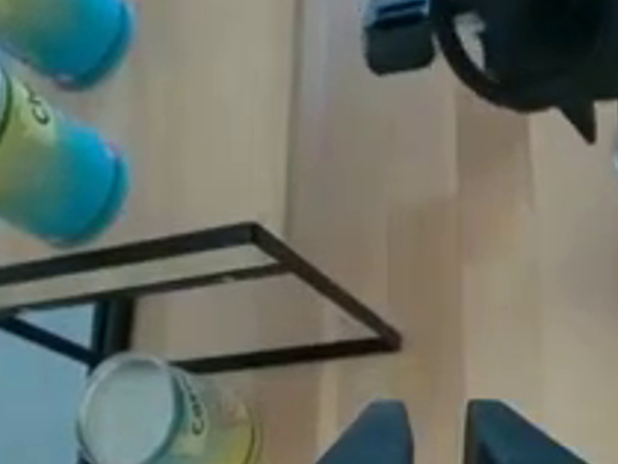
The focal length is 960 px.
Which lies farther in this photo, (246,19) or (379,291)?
(379,291)

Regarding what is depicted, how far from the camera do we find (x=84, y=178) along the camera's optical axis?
1.636ft

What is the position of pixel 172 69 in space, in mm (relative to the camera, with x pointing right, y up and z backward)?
(-75, 90, -543)

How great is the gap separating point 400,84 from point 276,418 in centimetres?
23.8

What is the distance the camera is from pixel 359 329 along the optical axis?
59.6cm

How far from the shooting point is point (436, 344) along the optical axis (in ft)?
1.865

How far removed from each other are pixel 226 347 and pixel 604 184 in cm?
26.3

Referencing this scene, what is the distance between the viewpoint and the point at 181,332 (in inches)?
25.83

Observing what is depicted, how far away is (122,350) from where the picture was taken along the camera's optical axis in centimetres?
67.3

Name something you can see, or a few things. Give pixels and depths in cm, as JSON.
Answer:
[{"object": "yellowish can", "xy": [164, 424], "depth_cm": 52.0}]

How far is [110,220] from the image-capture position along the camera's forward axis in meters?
0.520

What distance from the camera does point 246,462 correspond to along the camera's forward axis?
23.16 inches

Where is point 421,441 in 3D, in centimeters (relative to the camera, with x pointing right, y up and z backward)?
(6.6, -12.2, -54.9)

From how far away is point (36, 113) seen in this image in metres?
0.470

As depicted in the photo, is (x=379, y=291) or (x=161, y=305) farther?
(x=161, y=305)

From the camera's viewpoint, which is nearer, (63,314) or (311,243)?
(311,243)

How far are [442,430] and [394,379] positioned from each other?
0.145 feet

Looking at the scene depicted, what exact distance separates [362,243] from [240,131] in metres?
0.148
